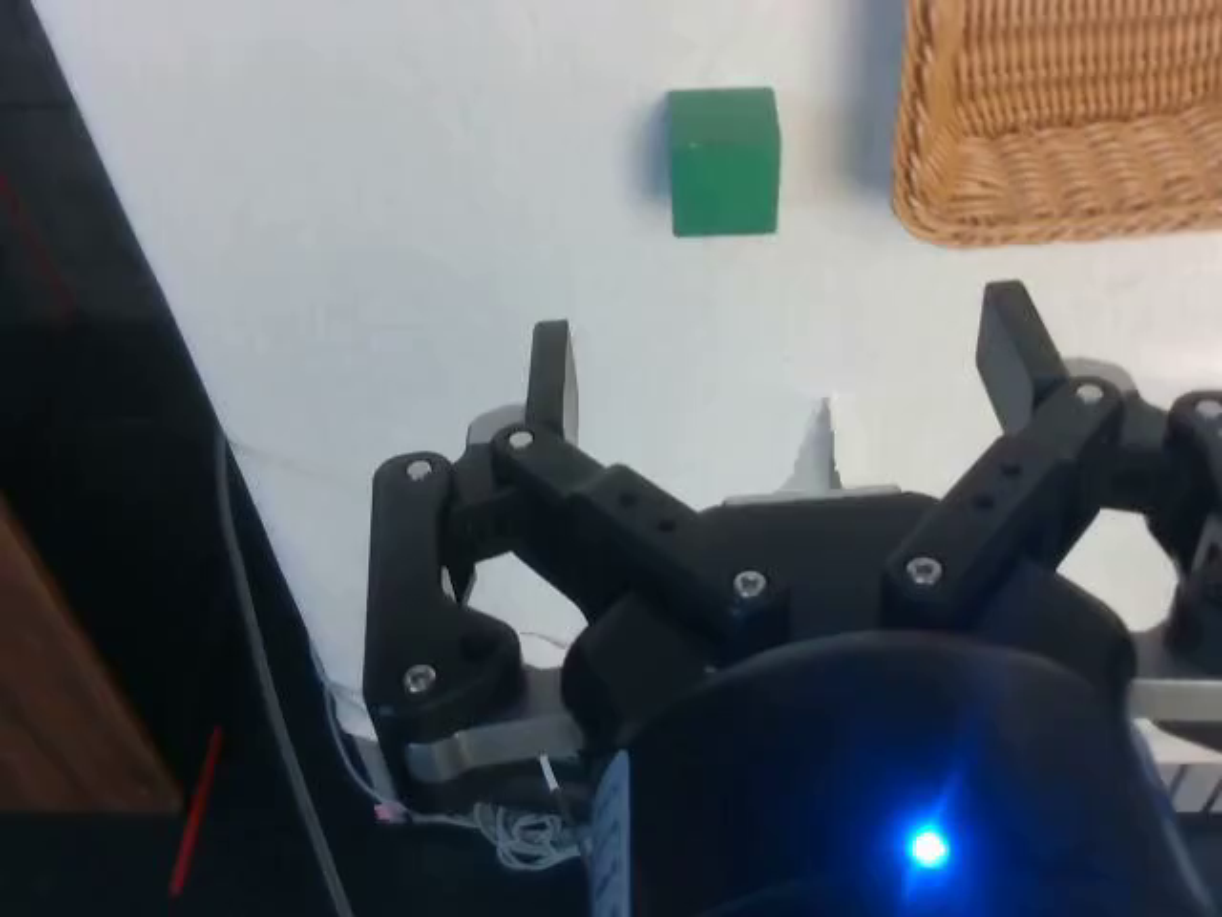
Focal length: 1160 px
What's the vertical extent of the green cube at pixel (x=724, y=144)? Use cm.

Its top is 4.7 cm up.

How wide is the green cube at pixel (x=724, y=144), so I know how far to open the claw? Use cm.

Close to 4.8 cm.

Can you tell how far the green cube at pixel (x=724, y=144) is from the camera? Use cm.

Close to 52.3 cm.

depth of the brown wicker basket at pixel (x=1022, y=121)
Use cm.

55.0 cm or so.

